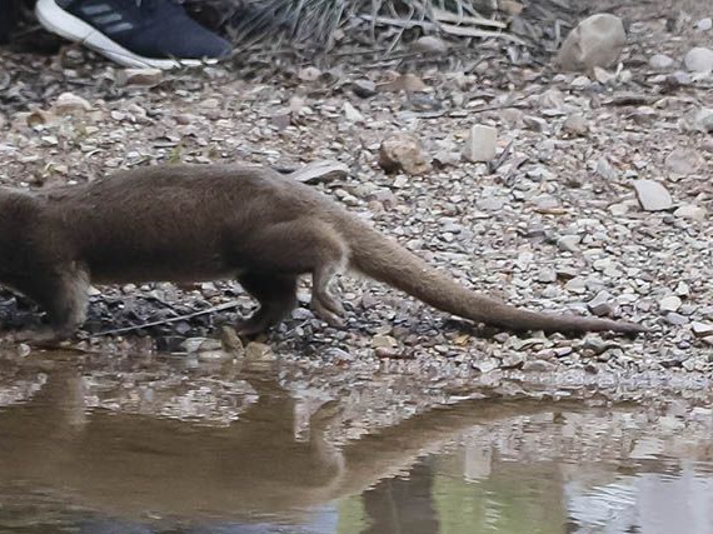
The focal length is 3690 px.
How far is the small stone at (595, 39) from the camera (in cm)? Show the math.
Opposite edges: (560, 45), (624, 45)
Actual size ~ 19.5 cm
Size in pixels = 624 - 560 = 64 px
Depth = focal length * actual size / size in pixels = 3690 * 19.5 / 64 = 1124.3 cm
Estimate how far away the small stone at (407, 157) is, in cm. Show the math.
Opposite edges: (379, 162), (429, 162)
Actual size ~ 13.7 cm
Size in pixels = 429 - 379 = 50 px
Depth = focal length * actual size / size in pixels = 3690 * 13.7 / 50 = 1011.1 cm
